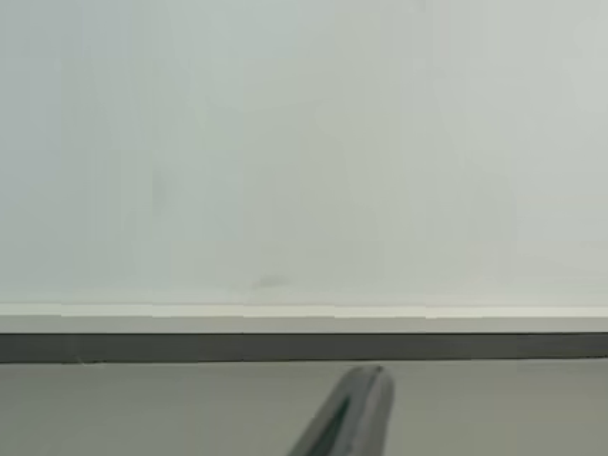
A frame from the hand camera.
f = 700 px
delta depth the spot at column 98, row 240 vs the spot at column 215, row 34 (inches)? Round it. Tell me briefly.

Something like 4 inches.

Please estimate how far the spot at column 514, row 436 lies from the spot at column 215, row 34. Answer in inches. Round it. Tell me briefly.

Looks like 17 inches.

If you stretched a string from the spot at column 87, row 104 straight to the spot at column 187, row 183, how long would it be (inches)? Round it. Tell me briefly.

Approximately 4 inches.

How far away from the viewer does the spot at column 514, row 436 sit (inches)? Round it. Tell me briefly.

I'd estimate 25 inches.

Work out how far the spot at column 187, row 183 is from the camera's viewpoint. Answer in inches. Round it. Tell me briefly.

25 inches, roughly.

